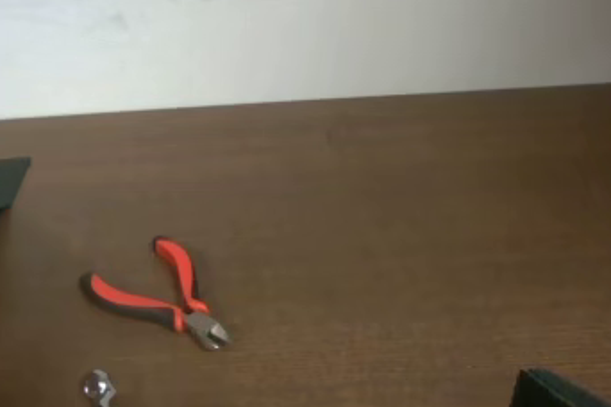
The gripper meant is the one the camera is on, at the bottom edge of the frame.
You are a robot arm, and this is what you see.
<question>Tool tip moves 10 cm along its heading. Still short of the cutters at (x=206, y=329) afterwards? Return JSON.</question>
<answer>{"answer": true}</answer>
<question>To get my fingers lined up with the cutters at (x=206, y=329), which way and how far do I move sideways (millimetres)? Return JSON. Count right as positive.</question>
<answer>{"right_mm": -14}</answer>
